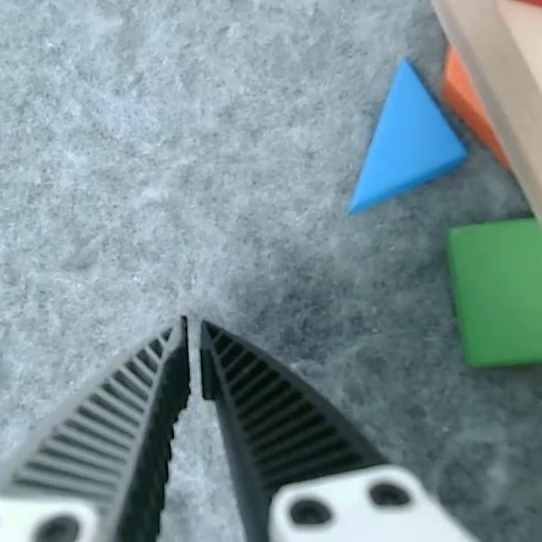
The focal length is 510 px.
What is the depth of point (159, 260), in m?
0.15
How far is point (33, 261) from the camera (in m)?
0.16
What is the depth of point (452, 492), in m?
0.12
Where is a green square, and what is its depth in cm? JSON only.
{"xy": [518, 315], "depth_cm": 11.0}
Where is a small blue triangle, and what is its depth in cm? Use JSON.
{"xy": [416, 147], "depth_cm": 12.8}
